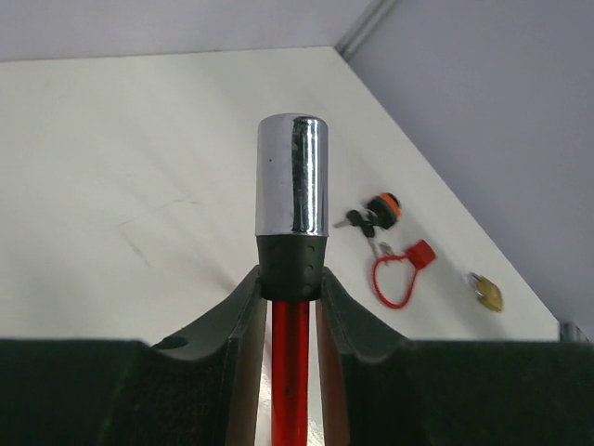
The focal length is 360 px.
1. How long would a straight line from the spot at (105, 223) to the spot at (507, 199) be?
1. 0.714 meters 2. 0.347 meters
1.
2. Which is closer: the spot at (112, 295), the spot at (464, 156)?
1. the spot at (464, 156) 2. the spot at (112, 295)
2.
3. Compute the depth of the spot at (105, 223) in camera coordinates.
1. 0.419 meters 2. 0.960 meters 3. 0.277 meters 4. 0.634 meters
3.
